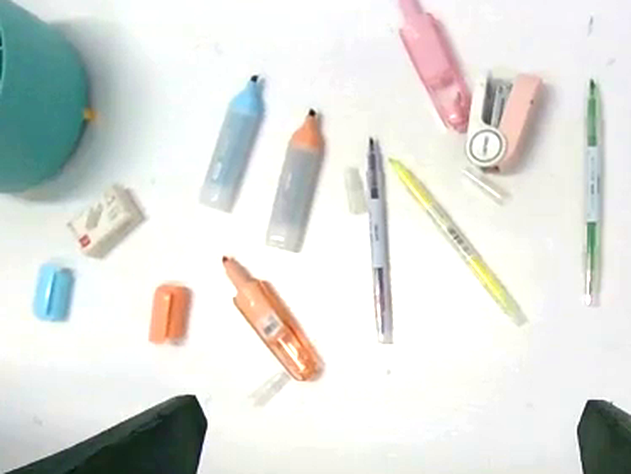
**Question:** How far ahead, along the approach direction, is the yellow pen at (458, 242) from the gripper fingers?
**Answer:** ~25.4 centimeters

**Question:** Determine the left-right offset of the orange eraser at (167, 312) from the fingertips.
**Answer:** left: 18.0 centimeters

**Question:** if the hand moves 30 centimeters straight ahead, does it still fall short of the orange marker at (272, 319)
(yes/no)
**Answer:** no

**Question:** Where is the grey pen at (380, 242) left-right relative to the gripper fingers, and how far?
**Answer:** left: 1.9 centimeters

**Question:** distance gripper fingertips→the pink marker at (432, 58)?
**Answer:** ~36.2 centimeters

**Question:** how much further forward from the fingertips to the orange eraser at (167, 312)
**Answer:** ~24.6 centimeters

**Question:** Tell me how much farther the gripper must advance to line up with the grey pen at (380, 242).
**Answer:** ~26.4 centimeters

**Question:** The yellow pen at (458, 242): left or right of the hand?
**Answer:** right

